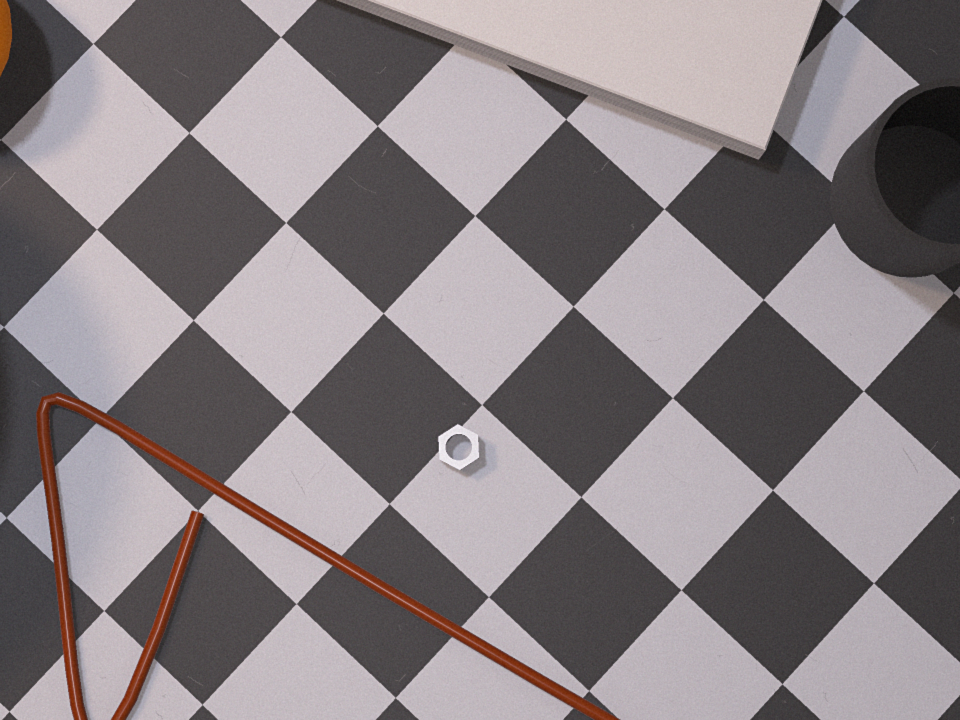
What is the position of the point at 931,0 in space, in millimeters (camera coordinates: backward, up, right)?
(-781, 150, 189)

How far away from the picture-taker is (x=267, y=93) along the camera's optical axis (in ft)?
2.56

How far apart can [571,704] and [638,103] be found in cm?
24.5

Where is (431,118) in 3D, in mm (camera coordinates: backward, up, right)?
(-778, 101, -20)

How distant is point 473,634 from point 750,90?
247 mm

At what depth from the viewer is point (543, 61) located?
758 millimetres

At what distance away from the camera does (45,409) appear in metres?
0.76

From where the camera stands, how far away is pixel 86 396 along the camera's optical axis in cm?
76.9

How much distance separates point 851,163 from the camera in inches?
28.83

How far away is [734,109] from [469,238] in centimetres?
12.0

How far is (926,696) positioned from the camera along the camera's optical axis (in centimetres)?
75.7

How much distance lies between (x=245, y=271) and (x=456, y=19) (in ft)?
0.44

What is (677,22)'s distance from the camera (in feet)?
2.49

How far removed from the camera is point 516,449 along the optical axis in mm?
766

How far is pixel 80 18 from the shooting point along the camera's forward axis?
2.566ft

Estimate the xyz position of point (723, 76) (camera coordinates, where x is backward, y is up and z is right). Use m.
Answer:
(-0.757, 0.115, 0.099)

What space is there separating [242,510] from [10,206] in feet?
0.52

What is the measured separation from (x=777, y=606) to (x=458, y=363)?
164mm
